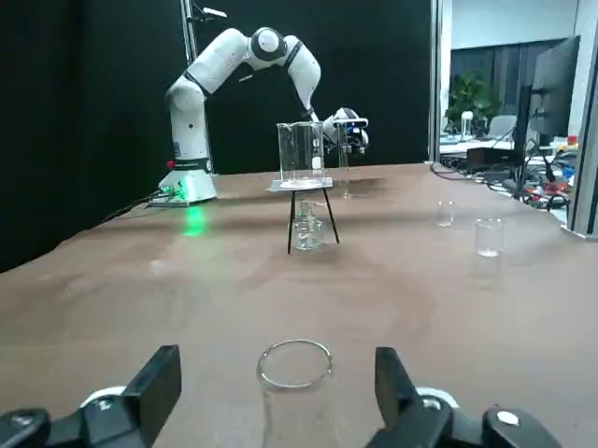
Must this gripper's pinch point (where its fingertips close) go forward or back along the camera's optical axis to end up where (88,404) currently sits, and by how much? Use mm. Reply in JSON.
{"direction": "back", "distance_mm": 57}

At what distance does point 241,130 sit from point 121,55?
2.438 ft

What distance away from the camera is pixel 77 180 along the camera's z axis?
0.971 meters

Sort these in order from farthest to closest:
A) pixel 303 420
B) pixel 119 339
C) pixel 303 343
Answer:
pixel 119 339 > pixel 303 343 > pixel 303 420

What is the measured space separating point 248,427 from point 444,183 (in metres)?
1.196

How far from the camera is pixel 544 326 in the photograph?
0.421 m

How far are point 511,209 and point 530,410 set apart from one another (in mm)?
720

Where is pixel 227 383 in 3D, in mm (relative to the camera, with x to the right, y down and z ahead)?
(-74, 161, 367)

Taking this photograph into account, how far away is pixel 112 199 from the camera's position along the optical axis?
1.121 m

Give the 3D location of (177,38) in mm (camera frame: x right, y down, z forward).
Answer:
(-529, -809, 1552)

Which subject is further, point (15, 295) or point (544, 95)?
point (544, 95)

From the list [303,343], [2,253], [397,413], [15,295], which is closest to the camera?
[397,413]

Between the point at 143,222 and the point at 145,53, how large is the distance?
67.8 centimetres

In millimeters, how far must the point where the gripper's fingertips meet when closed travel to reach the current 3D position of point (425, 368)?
267

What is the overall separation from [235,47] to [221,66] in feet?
0.240

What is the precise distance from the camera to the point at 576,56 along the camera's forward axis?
1187mm

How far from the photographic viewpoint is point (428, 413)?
9.3cm

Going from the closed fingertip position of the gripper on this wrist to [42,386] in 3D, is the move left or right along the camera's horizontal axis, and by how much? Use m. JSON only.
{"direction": "left", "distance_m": 0.264}

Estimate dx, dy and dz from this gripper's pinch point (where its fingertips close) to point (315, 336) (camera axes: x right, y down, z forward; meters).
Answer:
(0.027, 0.079, 0.280)

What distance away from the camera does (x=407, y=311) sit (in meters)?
0.477

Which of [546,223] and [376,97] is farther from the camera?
[376,97]

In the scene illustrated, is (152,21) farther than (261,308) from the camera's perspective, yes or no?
Yes

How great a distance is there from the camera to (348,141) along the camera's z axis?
1115 millimetres

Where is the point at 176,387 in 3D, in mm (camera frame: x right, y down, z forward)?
(-47, 62, 137)

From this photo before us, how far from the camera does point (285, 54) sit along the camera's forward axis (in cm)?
112.1

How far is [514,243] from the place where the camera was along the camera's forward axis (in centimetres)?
68.7

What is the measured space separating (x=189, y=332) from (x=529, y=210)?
0.857 m
